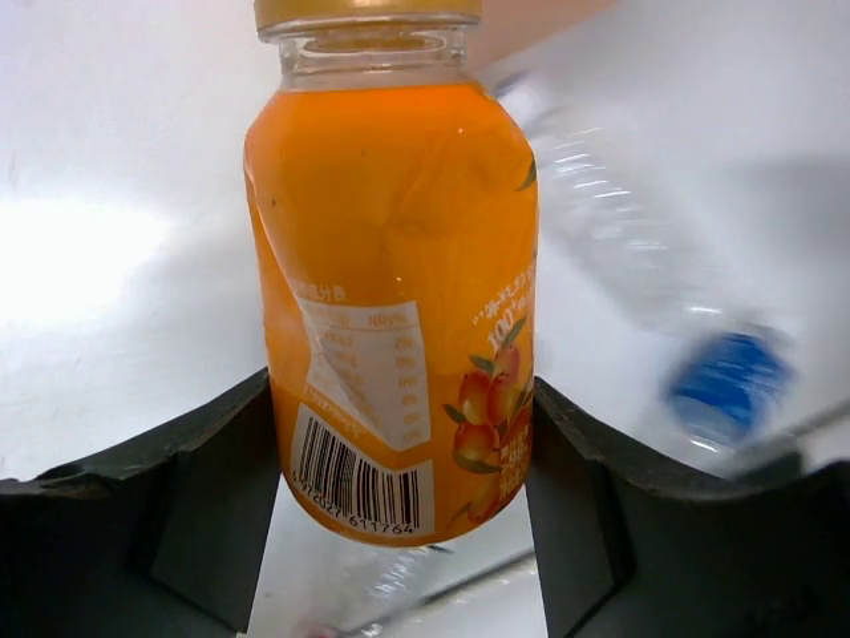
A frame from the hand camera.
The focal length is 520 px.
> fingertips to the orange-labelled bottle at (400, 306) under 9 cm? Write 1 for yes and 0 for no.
1
